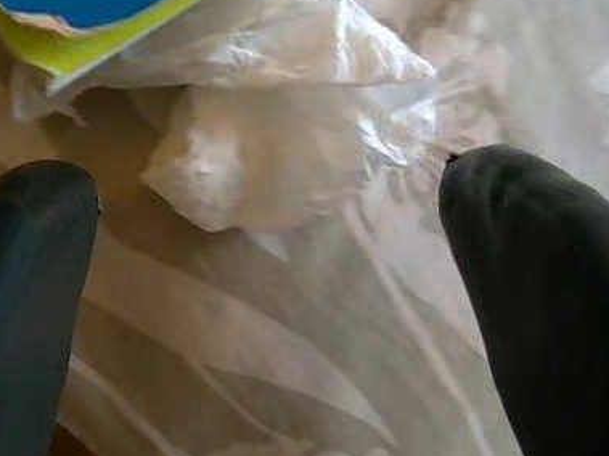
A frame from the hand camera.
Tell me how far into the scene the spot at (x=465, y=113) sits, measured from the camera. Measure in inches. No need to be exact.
6 inches

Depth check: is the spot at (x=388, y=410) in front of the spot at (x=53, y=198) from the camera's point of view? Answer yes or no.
no

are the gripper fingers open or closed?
They're open, with a wide gap between them.

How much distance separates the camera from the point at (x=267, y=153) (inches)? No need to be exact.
5 inches

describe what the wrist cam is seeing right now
Two dark gripper fingers come in from the left and right edges, with crumpled translucent plastic between and above them. A blue and yellow-green item with a torn-looking edge is partly visible at the top left. The background is a blurry beige-brown with pale streaks.

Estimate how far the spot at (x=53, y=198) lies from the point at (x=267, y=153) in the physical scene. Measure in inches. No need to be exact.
2 inches

